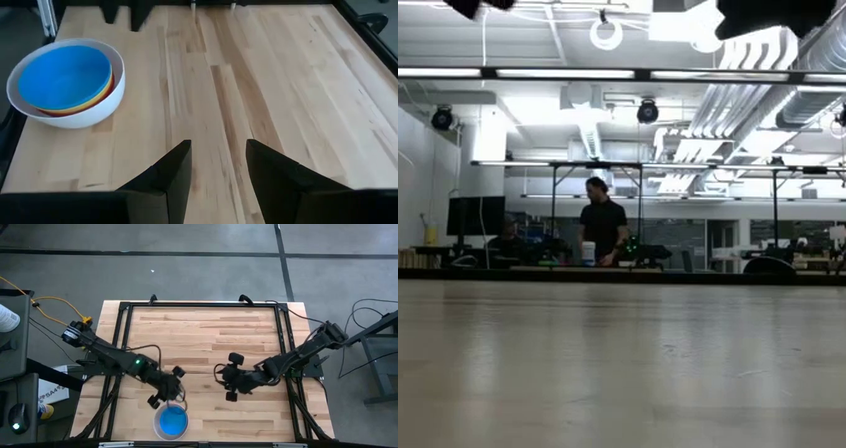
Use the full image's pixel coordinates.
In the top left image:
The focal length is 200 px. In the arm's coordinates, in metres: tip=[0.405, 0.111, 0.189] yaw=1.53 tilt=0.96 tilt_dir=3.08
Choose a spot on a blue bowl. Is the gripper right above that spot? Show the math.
Blue bowl: at (65, 74)
Where the gripper would land: (206, 208)
Gap right in the picture ≈ -0.235 m
Gap up in the picture ≈ 0.194 m
Picture right, in the arm's axes = (cos(yaw), sin(yaw)) = (cos(1.53), sin(1.53)) = (0.041, 0.999)
Picture up, in the arm's axes = (-sin(yaw), cos(yaw)) = (-0.999, 0.041)
Move = gap right × picture right + gap up × picture up = -0.235 × (0.041, 0.999) + 0.194 × (-0.999, 0.041) = (-0.203, -0.227) m
Target = tip + move = (0.405, 0.111) + (-0.203, -0.227) = (0.202, -0.116) m
Length of the move = √((-0.203)² + (-0.227)²) = 0.305 m
Lined up (within 0.02 m)? 0.305 ≥ 0.02, so no
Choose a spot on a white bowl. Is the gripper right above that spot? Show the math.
White bowl: at (93, 113)
Where the gripper would land: (206, 208)
Gap right in the picture ≈ -0.166 m
Gap up in the picture ≈ 0.116 m
Picture right, in the arm's axes = (cos(yaw), sin(yaw)) = (cos(1.53), sin(1.53)) = (0.041, 0.999)
Picture up, in the arm's axes = (-sin(yaw), cos(yaw)) = (-0.999, 0.041)
Move = gap right × picture right + gap up × picture up = -0.166 × (0.041, 0.999) + 0.116 × (-0.999, 0.041) = (-0.123, -0.161) m
Target = tip + move = (0.405, 0.111) + (-0.123, -0.161) = (0.282, -0.050) m
Length of the move = √((-0.123)² + (-0.161)²) = 0.203 m
Lined up (within 0.02 m)? 0.203 ≥ 0.02, so no
